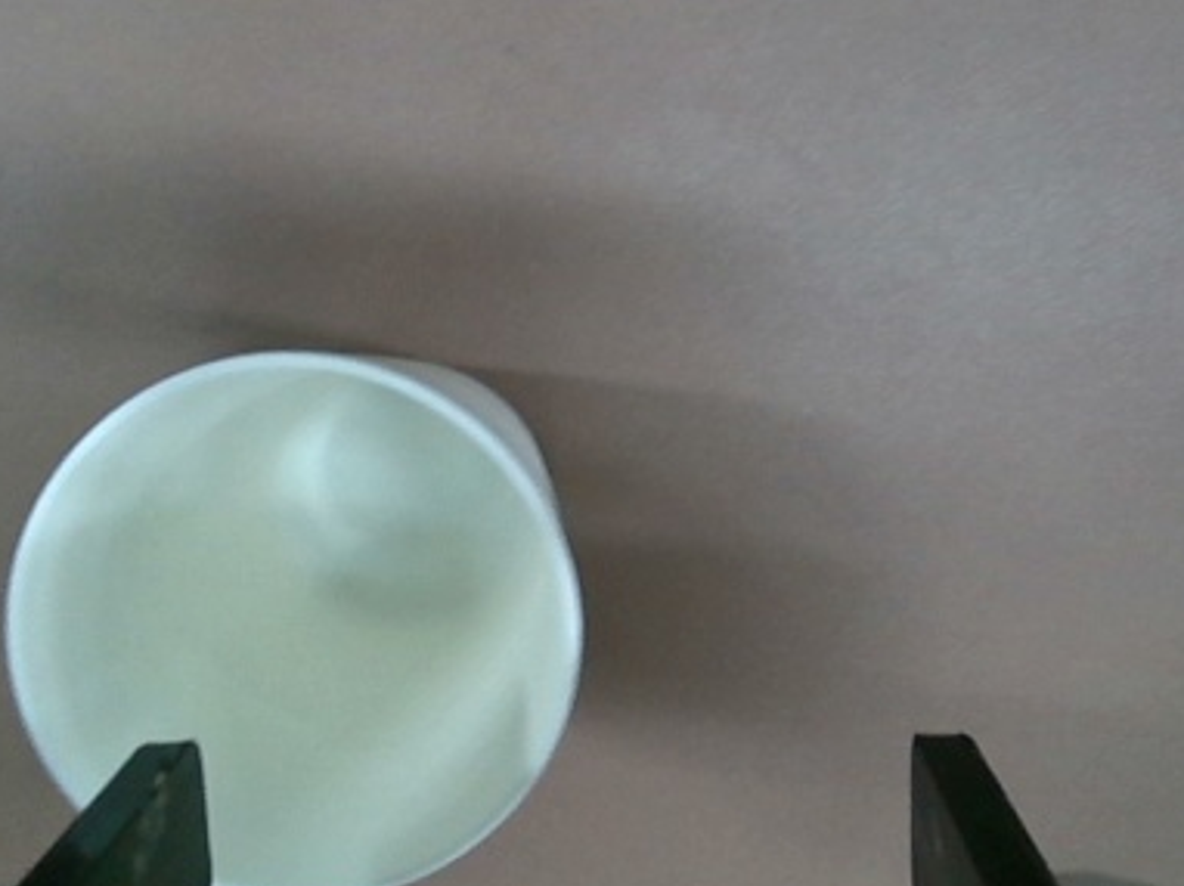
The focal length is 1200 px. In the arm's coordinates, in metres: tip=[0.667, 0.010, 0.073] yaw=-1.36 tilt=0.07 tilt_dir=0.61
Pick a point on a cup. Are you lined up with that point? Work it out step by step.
Cup: pixel (296, 562)
Going straight down, the gripper lands at: (557, 754)
Offset right in the image ≈ -0.059 m
Offset up in the image ≈ 0.006 m
Image right, in the arm's axes = (cos(yaw), sin(yaw)) = (cos(-1.36), sin(-1.36)) = (0.209, -0.978)
Image up, in the arm's axes = (-sin(yaw), cos(yaw)) = (0.978, 0.209)
Move = offset right * image right + offset up * image up = -0.059 * (0.209, -0.978) + 0.006 * (0.978, 0.209) = (-0.006, 0.059) m
New position = tip + move = (0.667, 0.010) + (-0.006, 0.059) = (0.661, 0.069) m
Distance to move = sqrt((-0.006)^2 + 0.059^2) = 0.059 m
Lined up (within 0.02 m)? 0.059 >= 0.02, so no
